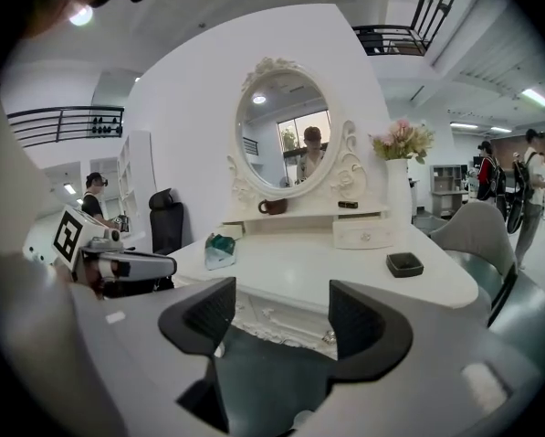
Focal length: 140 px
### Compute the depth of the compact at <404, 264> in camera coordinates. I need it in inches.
The compact at <404, 264> sits about 7.9 inches away.

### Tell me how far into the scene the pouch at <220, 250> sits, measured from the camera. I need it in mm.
Approximately 388 millimeters.

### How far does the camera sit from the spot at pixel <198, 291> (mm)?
65 millimeters.

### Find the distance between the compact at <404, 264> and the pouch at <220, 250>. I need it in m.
About 0.454 meters, straight-line.

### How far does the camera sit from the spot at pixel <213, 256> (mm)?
The spot at pixel <213, 256> sits about 379 millimeters away.

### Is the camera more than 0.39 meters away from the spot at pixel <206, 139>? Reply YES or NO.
YES

